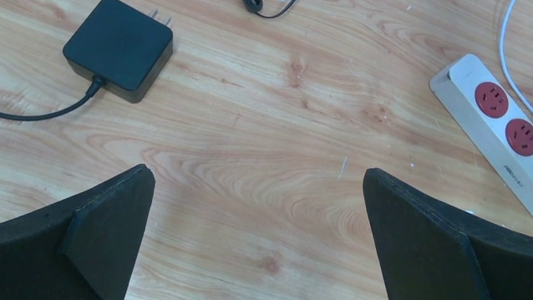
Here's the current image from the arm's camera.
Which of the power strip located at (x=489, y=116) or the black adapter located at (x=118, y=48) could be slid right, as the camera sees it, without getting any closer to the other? the power strip
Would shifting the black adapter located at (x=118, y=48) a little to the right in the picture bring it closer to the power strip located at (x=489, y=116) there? yes
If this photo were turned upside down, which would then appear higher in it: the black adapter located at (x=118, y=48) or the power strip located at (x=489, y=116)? the power strip
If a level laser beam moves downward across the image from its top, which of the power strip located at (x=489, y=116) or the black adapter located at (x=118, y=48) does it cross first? the black adapter
